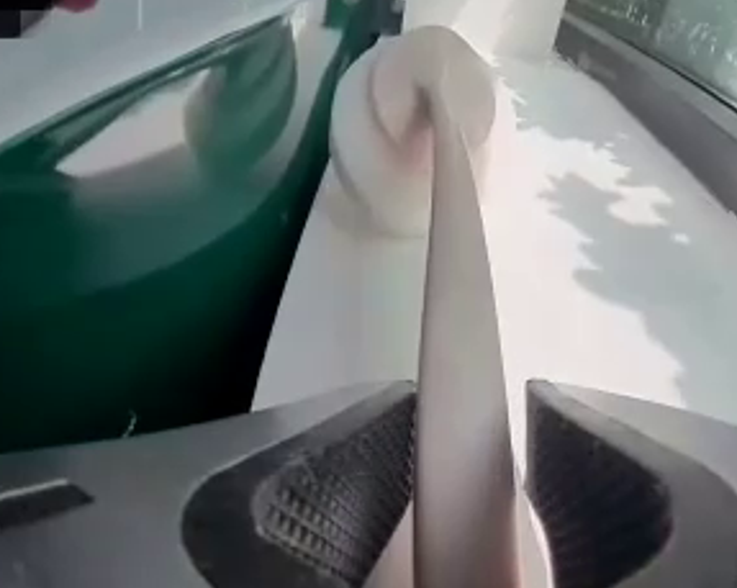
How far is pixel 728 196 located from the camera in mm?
200

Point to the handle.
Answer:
[450, 276]

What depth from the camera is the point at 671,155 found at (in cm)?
25.7

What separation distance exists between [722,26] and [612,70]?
295 millimetres

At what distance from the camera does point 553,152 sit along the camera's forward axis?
24.9 cm

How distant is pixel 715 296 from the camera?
0.154m

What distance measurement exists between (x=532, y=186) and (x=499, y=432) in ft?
0.568

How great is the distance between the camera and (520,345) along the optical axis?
0.476ft

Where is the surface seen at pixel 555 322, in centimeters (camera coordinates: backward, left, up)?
(-15.1, -7.7, -1.5)

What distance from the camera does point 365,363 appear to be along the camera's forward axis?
14.3 cm

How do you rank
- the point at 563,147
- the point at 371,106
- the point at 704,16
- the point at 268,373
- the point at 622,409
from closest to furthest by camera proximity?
the point at 622,409 < the point at 268,373 < the point at 371,106 < the point at 563,147 < the point at 704,16

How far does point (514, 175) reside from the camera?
0.226m

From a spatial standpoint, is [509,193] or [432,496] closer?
[432,496]

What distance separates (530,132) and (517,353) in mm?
212

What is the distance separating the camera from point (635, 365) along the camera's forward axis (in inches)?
5.29

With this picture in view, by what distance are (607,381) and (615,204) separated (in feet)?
0.440

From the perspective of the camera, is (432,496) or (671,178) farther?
(671,178)

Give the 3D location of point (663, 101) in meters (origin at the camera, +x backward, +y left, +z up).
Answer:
(-0.265, -0.279, 0.172)
